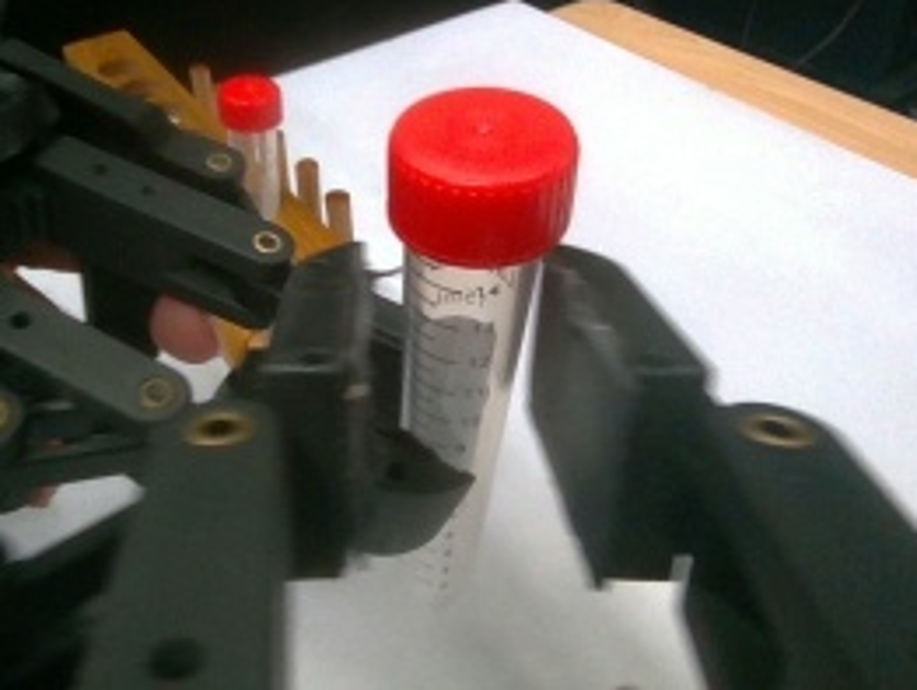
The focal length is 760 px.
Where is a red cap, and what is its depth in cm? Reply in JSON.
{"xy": [484, 141], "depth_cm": 7.7}
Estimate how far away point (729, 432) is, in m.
0.067
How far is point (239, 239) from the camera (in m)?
0.137
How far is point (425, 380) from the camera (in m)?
0.094
